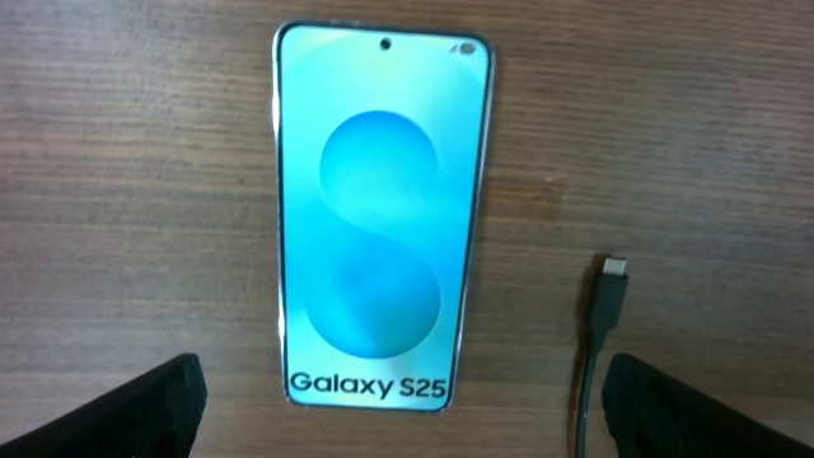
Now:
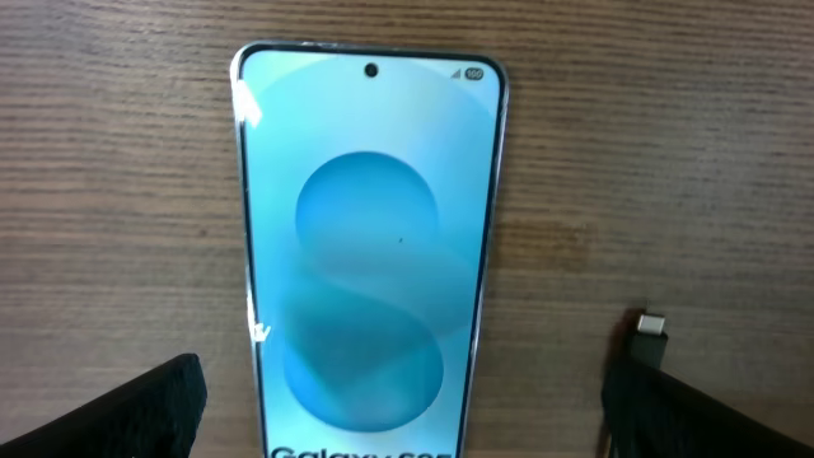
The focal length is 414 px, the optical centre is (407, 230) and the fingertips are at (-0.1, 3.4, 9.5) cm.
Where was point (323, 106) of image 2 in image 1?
[346, 73]
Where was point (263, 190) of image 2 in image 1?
[294, 143]
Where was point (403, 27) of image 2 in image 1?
[411, 11]
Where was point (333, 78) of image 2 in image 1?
[354, 50]
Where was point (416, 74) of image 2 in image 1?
[421, 48]
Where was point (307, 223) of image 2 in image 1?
[330, 171]
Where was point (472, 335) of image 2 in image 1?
[465, 271]
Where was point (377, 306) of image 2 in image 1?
[387, 245]
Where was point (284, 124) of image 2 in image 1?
[314, 86]
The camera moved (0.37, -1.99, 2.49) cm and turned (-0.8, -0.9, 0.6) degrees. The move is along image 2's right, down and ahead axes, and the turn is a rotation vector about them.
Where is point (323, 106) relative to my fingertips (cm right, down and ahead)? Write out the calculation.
Match in image 1: (346, 73)
Lens distortion: small
Corrected for the turn = (346, 73) rotated by (0.8, 0.9, -0.6) degrees = (351, 67)
Shift in y = 67 - 106 = -39 px
Pixels from centre = 67 - 230 = -163 px
Depth = (focal length * move down - pixels from centre * move ahead) / shift = (414 * (-1.99) - (-163) * 2.49) / (-39) = (-823.86 - (-405.87)) / (-39) = -417.99 / (-39) = 10.7 cm
Right of the camera = (x - centre x) * depth / focal length = (323 - 407) * 10.7 / 414 = -2.2 cm
Down from the camera = (y - centre y) * depth / focal length = (106 - 230) * 10.7 / 414 = -3.2 cm
From the fingertips = (right, down, depth) - fingertips = (-2.2, -3.2, 10.7) - (-0.1, 3.4, 9.5) = (-2.1, -6.6, 1.2) cm
Between the fingers? no
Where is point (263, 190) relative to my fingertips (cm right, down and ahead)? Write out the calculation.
Match in image 1: (294, 143)
Lens distortion: small
Corrected for the turn = (294, 143) rotated by (0.8, 0.9, -0.6) degrees = (300, 138)
Shift in y = 138 - 190 = -52 px
Pixels from centre = 138 - 230 = -92 px
Depth = (focal length * move down - pixels from centre * move ahead) / shift = (414 * (-1.99) - (-92) * 2.49) / (-52) = (-823.86 - (-229.08)) / (-52) = -594.78 / (-52) = 11.4 cm
Right of the camera = (x - centre x) * depth / focal length = (263 - 407) * 11.4 / 414 = -4.0 cm
Down from the camera = (y - centre y) * depth / focal length = (190 - 230) * 11.4 / 414 = -1.1 cm
From the fingertips = (right, down, depth) - fingertips = (-4.0, -1.1, 11.4) - (-0.1, 3.4, 9.5) = (-3.9, -4.5, 1.9) cm
Between the fingers? no
